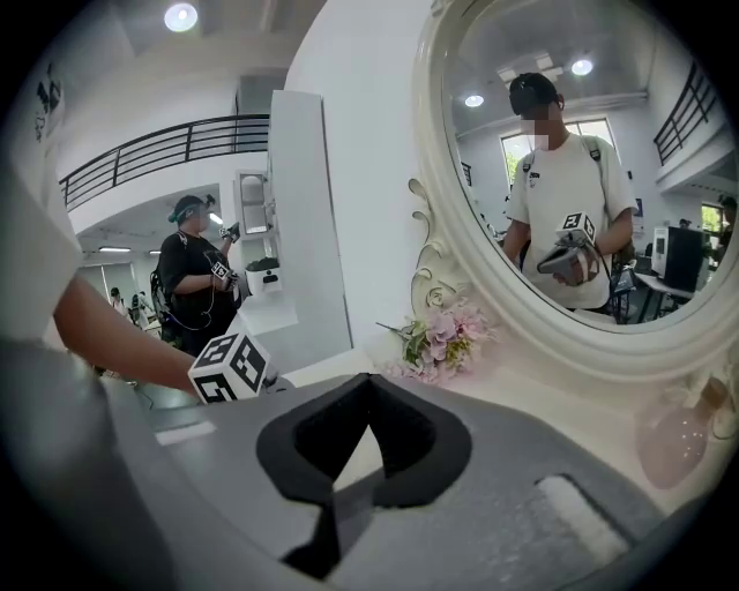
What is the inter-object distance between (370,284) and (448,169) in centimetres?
43.7

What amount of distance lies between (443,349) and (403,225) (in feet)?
0.939

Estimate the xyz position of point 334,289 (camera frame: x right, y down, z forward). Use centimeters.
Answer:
(-17.4, -0.4, 85.1)

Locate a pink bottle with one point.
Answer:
(676, 440)

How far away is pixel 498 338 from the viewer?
0.756 ft

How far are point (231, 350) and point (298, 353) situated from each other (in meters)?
0.726

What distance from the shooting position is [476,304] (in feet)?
0.844

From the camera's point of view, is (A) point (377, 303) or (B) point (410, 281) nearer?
(B) point (410, 281)

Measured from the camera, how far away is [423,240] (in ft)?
1.125

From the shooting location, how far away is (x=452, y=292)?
0.925 ft

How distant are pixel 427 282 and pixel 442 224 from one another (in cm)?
11.8

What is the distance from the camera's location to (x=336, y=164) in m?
0.644

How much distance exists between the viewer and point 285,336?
0.763 m

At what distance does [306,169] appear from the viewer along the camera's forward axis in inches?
26.50

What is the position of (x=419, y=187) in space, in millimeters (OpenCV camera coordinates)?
(91, -186, 284)

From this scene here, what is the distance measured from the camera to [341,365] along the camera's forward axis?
1.446 feet

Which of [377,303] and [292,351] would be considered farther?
[292,351]

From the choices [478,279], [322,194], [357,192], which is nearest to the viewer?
[478,279]
